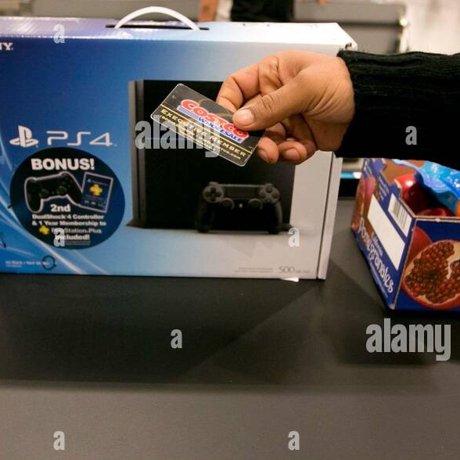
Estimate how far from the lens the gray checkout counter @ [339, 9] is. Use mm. 2092mm
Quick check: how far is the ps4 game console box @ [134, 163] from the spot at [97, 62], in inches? 4.9in
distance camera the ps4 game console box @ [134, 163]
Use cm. 79.7cm
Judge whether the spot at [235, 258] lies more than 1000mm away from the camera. No
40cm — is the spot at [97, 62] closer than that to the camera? No
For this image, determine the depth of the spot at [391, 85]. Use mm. 749mm
